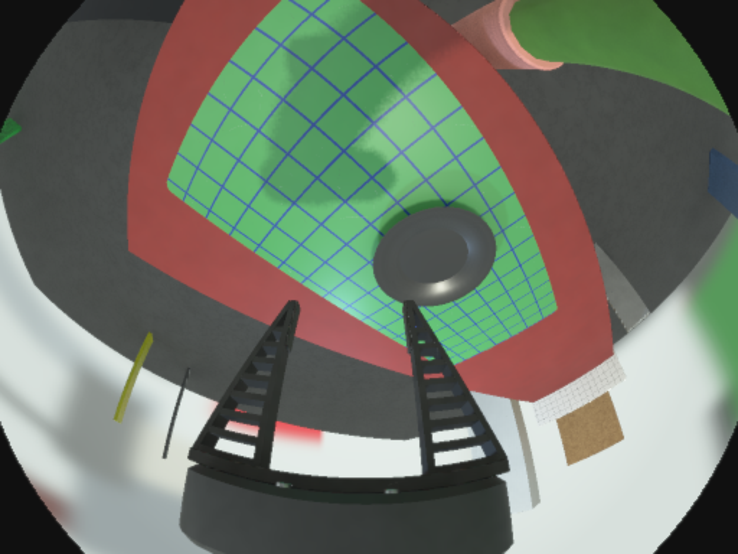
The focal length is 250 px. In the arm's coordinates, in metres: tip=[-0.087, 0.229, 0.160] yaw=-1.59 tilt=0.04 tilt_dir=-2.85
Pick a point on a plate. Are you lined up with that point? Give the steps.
Plate: pixel (434, 256)
Going straight down, the gripper lands at: (356, 192)
Gap right in the picture ≈ 0.100 m
Gap up in the picture ≈ -0.086 m
Picture right, in the arm's axes = (cos(yaw), sin(yaw)) = (cos(-1.59), sin(-1.59)) = (-0.019, -1.000)
Picture up, in the arm's axes = (-sin(yaw), cos(yaw)) = (1.000, -0.019)
Move = gap right * picture right + gap up * picture up = 0.100 * (-0.019, -1.000) + (-0.086) * (1.000, -0.019) = (-0.088, -0.098) m
New position = tip + move = (-0.087, 0.229) + (-0.088, -0.098) = (-0.175, 0.131) m
Distance to move = sqrt((-0.088)^2 + (-0.098)^2) = 0.132 m
Lined up (within 0.02 m)? 0.132 >= 0.02, so no
